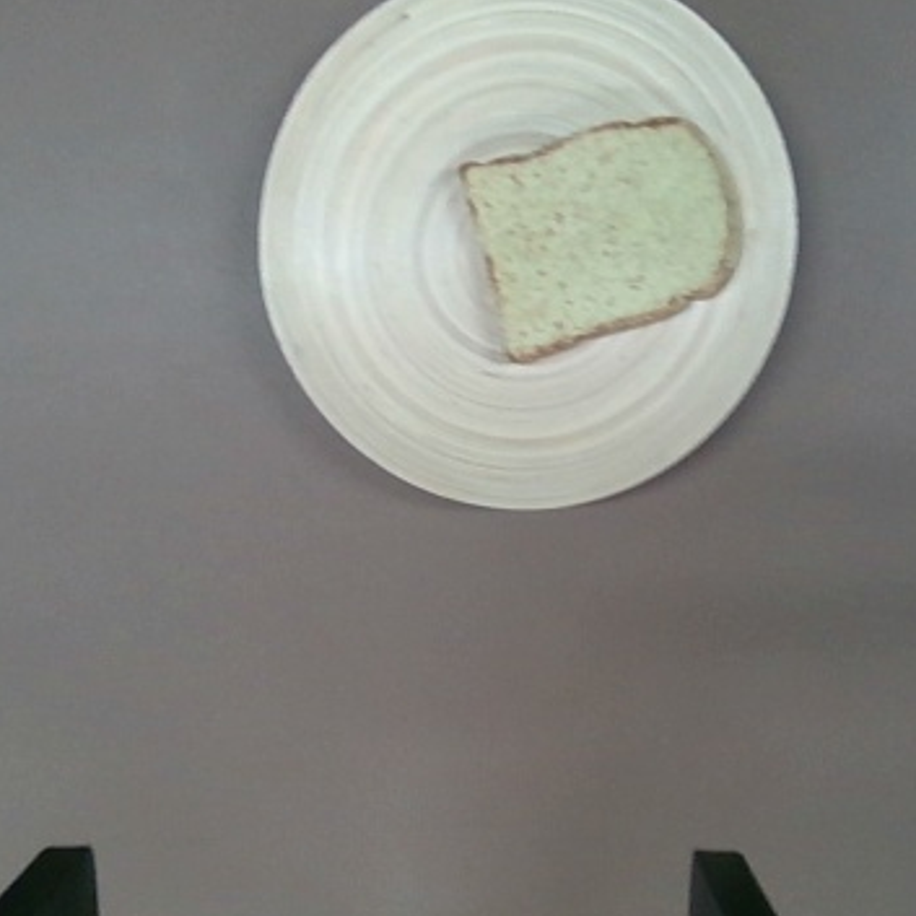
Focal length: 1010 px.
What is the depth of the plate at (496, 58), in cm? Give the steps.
Real size ≈ 30.4 cm
Edges: (260, 234), (795, 234)
Apparent size = 795 − 260 = 535 px
Depth = focal length × real size ÷ apparent size = 1010 × 30.4 ÷ 535 = 57.4 cm
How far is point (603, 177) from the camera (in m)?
0.568
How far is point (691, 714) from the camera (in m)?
0.654
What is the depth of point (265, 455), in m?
0.645
